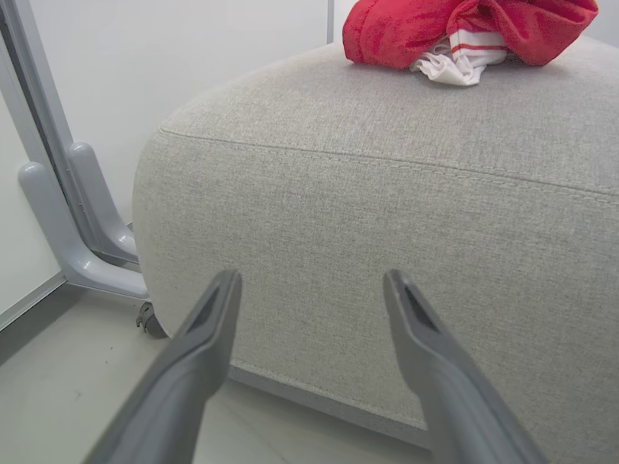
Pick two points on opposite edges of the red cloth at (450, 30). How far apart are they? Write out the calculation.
Actual span: about 18.6 cm
Edges: (343, 30), (582, 30)
Span in the image = 582 - 343 = 239 px
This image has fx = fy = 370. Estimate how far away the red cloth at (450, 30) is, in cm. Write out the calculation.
Depth = focal length * actual span / span in the image = 370 * 18.6 / 239 = 28.8 cm
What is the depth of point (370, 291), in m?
0.257
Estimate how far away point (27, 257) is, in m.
0.500
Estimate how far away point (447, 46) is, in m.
0.284
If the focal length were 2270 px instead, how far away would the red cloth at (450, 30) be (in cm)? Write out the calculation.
Depth = focal length * actual span / span in the image = 2270 * 18.6 / 239 = 176.7 cm
